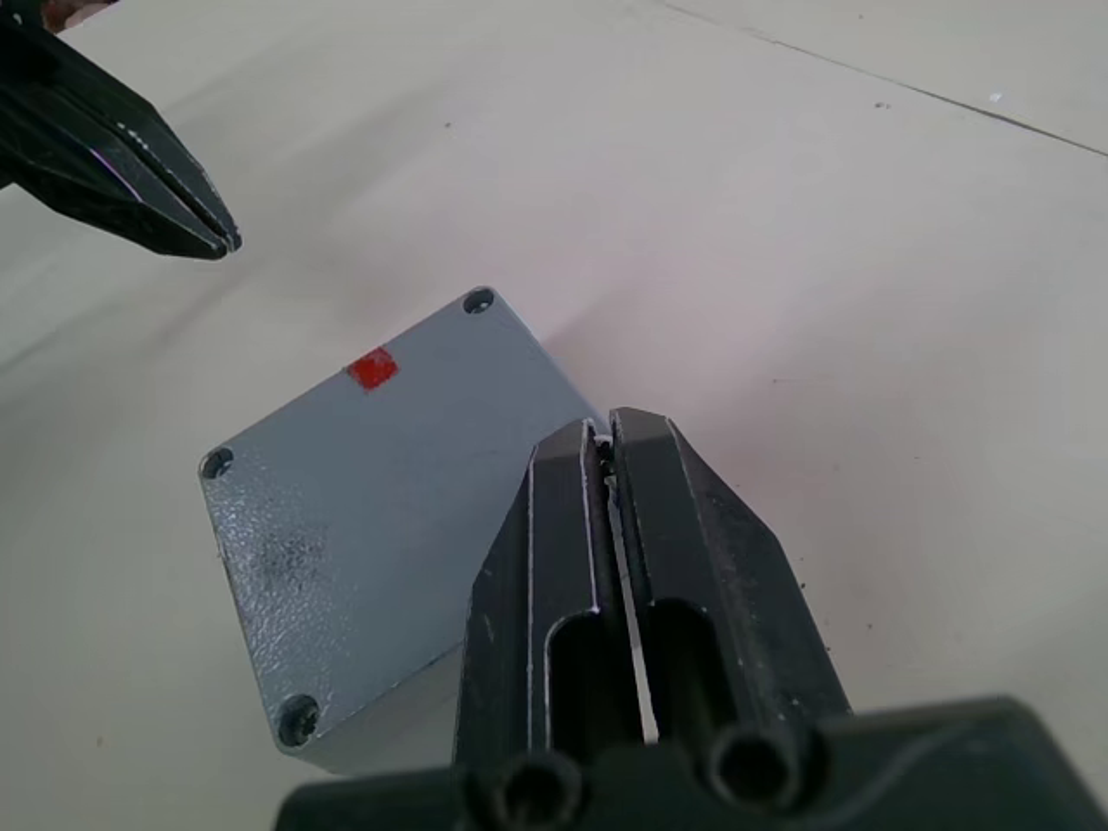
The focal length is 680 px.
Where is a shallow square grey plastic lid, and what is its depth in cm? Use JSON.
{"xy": [359, 502], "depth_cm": 11.5}
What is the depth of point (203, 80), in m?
0.339
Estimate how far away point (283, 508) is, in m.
0.119
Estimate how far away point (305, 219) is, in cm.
25.2
